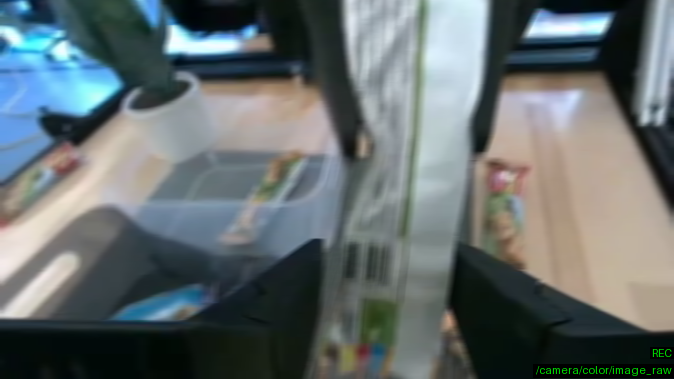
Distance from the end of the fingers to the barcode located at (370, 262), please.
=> 2.0 cm in a straight line.
